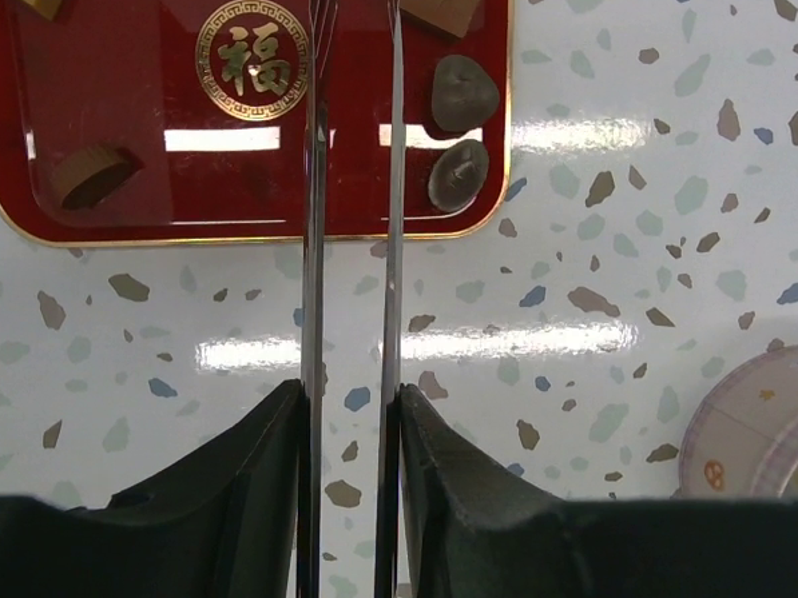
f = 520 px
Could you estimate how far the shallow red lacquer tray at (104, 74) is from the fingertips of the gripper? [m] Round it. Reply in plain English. The distance separating the shallow red lacquer tray from the fingertips is 0.21 metres.
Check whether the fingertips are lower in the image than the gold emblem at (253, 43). Yes.
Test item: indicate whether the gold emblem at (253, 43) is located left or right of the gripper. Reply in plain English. From the hand's current position, the gold emblem at (253, 43) is to the left.
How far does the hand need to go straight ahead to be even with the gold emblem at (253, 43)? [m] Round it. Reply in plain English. The gold emblem at (253, 43) lies ahead of the gripper tips, along the gripper axis, by 0.18 metres.
